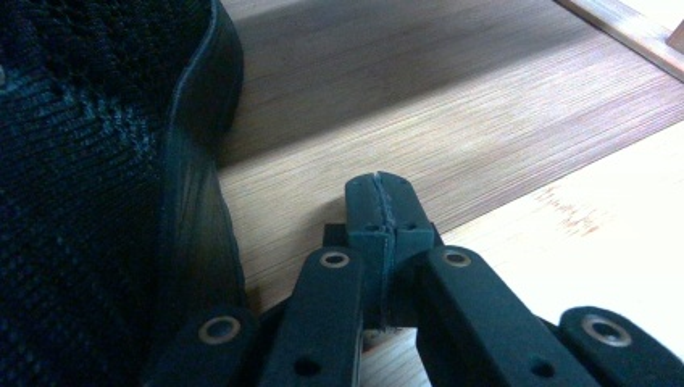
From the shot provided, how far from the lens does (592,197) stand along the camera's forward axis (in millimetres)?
117

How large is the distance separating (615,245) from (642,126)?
0.184 ft

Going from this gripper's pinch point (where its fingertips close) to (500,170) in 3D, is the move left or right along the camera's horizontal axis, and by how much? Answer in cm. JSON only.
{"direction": "right", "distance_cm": 4.7}

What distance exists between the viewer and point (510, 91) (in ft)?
0.479

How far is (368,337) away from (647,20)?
192 mm

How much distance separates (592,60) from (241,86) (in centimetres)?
15.5

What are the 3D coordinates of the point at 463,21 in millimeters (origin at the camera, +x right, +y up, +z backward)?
(60, 86, -173)

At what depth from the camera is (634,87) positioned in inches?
5.63

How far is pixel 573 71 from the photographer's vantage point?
0.150 m

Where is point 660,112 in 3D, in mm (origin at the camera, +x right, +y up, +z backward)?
(124, 32, -136)

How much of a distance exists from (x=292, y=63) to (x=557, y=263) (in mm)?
133

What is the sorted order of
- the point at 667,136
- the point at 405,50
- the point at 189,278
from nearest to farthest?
the point at 189,278, the point at 667,136, the point at 405,50

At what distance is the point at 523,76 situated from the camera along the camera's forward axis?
15.0 cm

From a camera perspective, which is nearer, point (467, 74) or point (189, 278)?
point (189, 278)

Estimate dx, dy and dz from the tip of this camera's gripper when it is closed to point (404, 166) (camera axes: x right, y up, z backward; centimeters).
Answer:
(1.3, 1.7, -1.5)

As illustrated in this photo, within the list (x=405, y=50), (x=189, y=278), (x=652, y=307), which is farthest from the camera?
(x=405, y=50)

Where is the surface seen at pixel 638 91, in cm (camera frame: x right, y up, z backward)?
(12.1, 4.2, -14.2)

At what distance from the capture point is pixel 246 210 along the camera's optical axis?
4.77 inches

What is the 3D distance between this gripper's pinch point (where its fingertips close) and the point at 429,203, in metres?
0.021

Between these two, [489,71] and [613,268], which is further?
[489,71]

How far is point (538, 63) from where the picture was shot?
6.05 inches

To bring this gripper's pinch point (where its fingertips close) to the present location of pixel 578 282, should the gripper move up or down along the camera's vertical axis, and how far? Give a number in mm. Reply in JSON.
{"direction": "down", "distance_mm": 19}

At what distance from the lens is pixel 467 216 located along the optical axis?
0.116 m

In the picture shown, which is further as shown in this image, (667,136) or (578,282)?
(667,136)

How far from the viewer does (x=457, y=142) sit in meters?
0.133

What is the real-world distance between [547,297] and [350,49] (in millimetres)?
131

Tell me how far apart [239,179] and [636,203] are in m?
0.136
